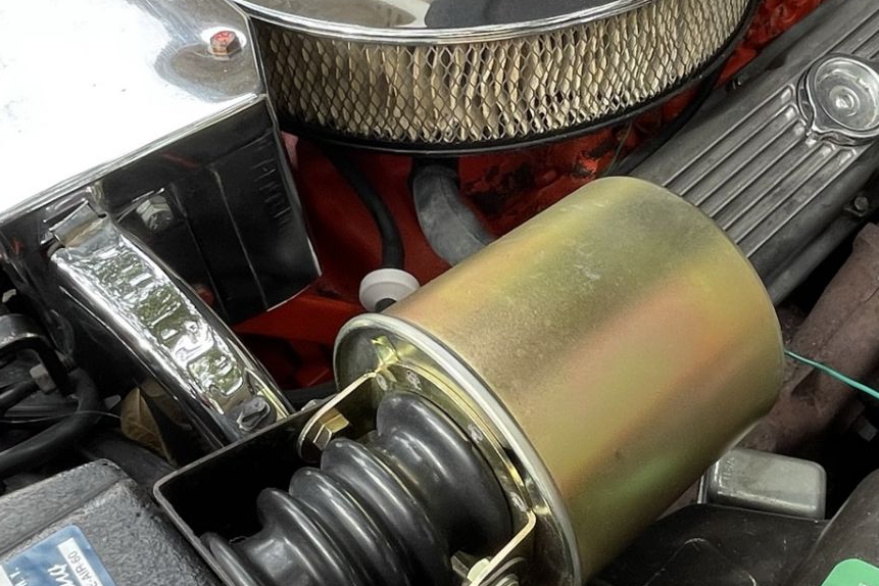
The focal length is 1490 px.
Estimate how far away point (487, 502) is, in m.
0.586
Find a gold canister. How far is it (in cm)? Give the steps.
Pixel: (588, 362)
Opposite edges: (342, 383), (765, 300)
Span in pixels = √((765 − 342)² + (383 − 300)²) = 431 px
Actual span ≈ 17.8 cm
Depth = focal length × actual span ÷ span in pixels = 1490 × 17.8 ÷ 431 = 61.5 cm
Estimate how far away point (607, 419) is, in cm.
59.5
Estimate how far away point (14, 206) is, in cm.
63.3
